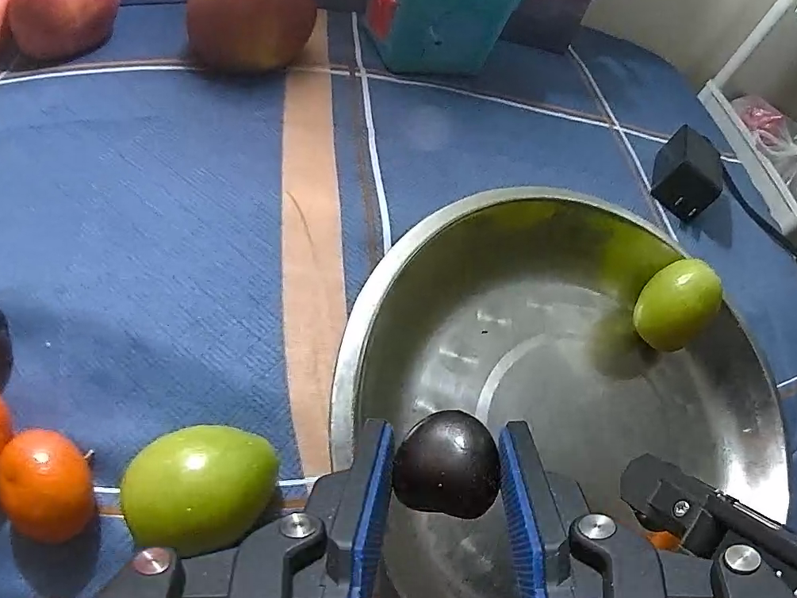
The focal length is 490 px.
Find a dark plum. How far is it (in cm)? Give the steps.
Location: (446, 465)
Opposite edges: (439, 513), (458, 409)
Span in the image = sqrt((458 - 439)^2 + (513 - 409)^2) = 106 px
True span ≈ 2.7 cm
Depth = focal length * true span / span in the image = 490 * 2.7 / 106 = 12.5 cm
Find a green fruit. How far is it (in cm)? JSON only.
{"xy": [199, 489], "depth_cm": 12.0}
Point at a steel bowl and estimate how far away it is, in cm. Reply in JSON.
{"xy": [354, 350], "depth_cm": 15.7}
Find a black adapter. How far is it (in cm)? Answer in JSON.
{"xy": [688, 174], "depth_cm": 29.4}
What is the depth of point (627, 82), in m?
0.41
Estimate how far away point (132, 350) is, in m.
0.16
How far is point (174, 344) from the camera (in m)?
0.16
